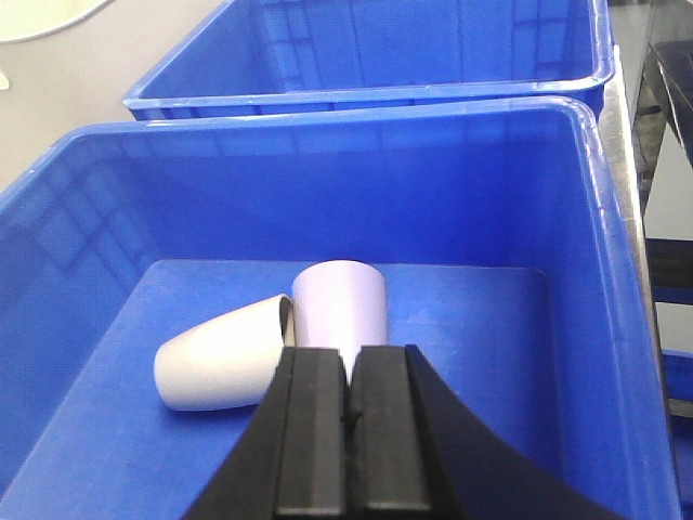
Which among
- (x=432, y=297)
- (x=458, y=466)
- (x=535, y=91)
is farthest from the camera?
(x=432, y=297)

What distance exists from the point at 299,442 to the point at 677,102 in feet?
1.837

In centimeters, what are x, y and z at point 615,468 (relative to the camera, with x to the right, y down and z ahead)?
(10.2, 8.6, 20.4)

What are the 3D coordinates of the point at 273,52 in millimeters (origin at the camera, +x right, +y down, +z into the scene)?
(-98, -259, 737)

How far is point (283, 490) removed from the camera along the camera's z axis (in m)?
0.074

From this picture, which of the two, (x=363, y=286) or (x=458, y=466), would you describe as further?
(x=363, y=286)

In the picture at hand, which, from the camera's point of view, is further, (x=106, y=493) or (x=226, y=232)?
(x=226, y=232)

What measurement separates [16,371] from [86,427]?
68mm

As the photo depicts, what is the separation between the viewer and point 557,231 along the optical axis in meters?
0.391

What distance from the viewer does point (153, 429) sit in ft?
1.354

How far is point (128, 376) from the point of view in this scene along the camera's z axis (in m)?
0.455

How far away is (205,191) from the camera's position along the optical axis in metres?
0.474

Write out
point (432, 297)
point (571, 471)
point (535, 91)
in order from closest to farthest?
point (571, 471), point (535, 91), point (432, 297)

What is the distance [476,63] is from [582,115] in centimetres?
37.5

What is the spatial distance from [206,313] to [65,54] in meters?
0.272

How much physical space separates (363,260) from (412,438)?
1.327 ft

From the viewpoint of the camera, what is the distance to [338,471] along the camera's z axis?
0.079 m

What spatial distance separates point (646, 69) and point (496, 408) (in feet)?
1.539

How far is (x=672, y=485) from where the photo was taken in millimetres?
177

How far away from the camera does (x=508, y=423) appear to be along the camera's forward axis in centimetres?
36.4

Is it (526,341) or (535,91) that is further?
(526,341)

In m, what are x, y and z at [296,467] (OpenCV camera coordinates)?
(-0.007, 0.033, 0.079)

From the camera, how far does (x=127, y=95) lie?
1.650ft
